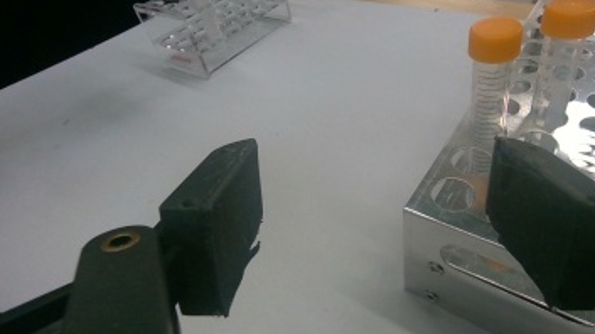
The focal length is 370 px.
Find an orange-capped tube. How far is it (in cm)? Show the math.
Pixel: (496, 32)
Edge pixels: (485, 174), (497, 17)
Apparent size = √((497 − 485)² + (174 − 17)²) = 157 px
Physical size ≈ 6.7 cm
Distance = focal length × physical size ÷ apparent size = 370 × 6.7 ÷ 157 = 15.8 cm
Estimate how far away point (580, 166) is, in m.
0.161
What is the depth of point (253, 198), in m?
0.094
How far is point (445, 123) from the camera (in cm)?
30.6
